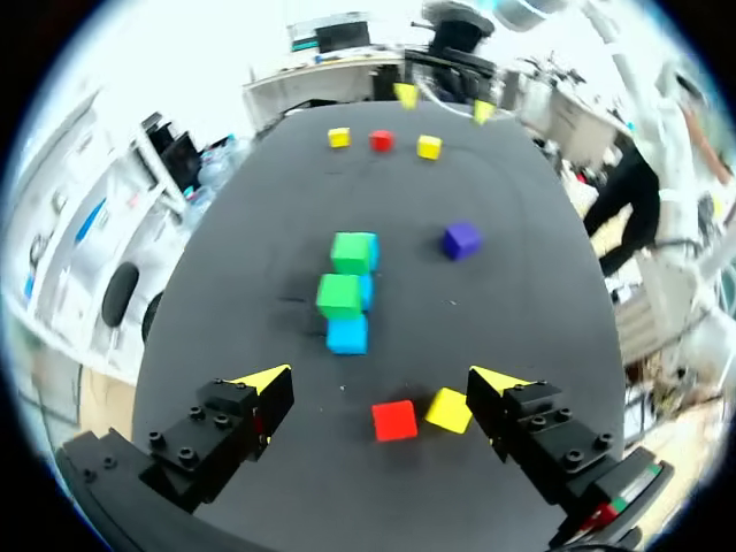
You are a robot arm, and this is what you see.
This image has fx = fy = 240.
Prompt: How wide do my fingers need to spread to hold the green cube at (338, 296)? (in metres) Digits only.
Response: 0.034

